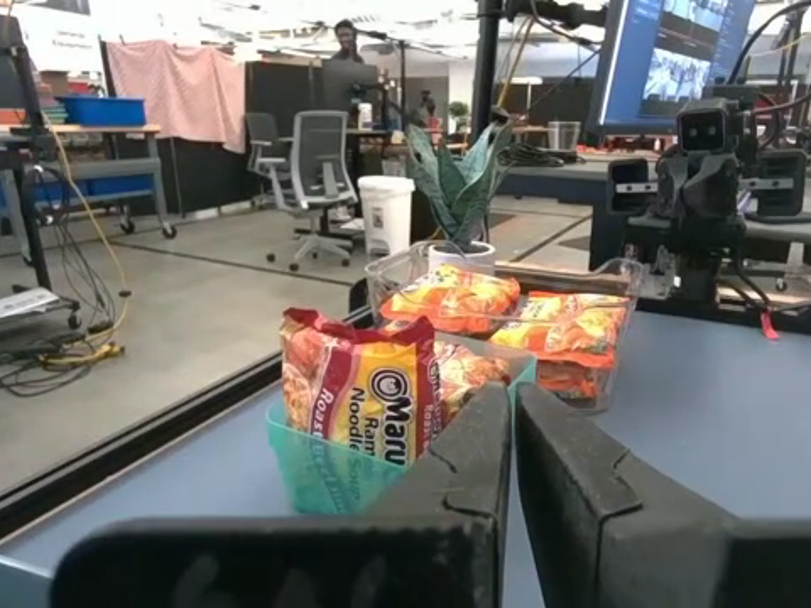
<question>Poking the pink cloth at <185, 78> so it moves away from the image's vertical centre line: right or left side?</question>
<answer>right</answer>
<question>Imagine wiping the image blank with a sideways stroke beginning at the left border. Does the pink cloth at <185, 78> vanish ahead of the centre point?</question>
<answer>yes</answer>
